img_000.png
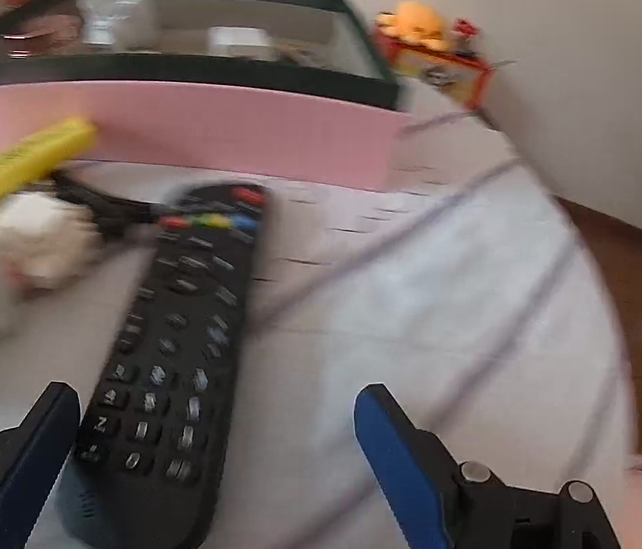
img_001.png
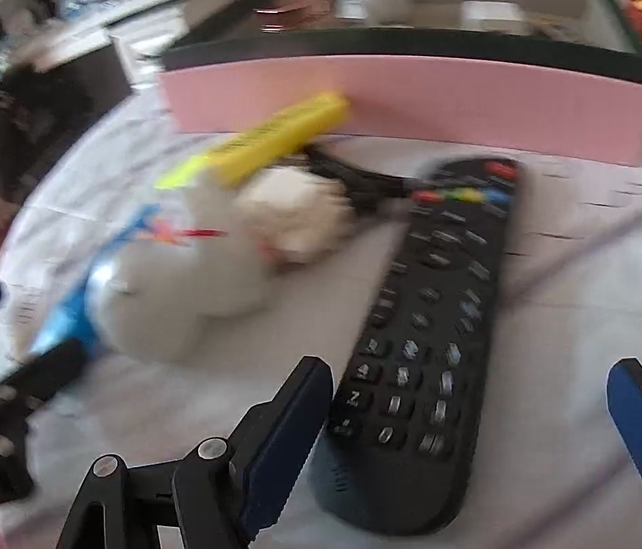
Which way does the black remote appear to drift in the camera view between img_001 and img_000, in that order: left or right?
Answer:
left
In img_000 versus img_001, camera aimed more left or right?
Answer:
right
